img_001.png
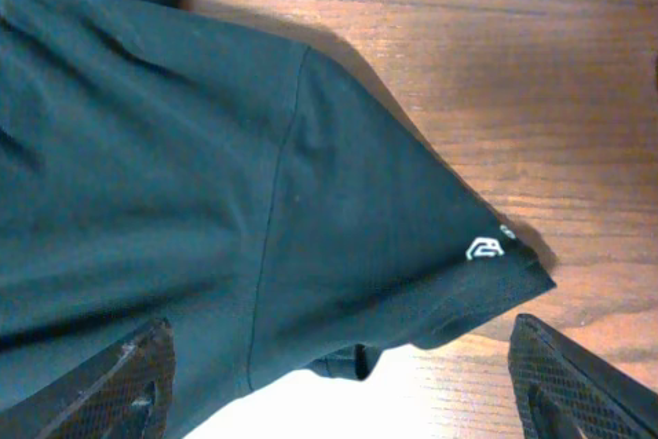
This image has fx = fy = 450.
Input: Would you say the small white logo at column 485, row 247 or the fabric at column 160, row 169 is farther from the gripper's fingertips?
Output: fabric
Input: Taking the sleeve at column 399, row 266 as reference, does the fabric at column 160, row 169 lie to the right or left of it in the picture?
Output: left
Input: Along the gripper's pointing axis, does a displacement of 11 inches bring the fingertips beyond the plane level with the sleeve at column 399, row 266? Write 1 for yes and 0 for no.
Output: 1
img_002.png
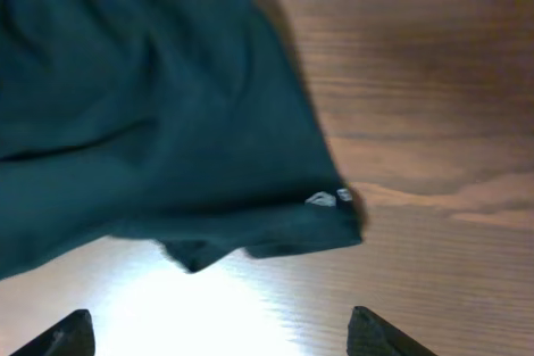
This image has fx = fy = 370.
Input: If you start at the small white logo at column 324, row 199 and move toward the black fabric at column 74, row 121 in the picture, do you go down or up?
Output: up
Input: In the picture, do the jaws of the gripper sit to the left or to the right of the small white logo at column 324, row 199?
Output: left
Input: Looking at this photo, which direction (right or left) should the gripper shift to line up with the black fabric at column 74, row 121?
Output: left
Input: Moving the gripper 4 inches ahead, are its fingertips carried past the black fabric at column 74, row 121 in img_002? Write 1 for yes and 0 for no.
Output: 0
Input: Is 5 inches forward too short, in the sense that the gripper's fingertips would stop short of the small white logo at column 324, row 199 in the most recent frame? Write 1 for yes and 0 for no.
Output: 1
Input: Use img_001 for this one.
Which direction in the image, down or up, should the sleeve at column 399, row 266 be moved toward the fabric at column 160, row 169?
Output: up
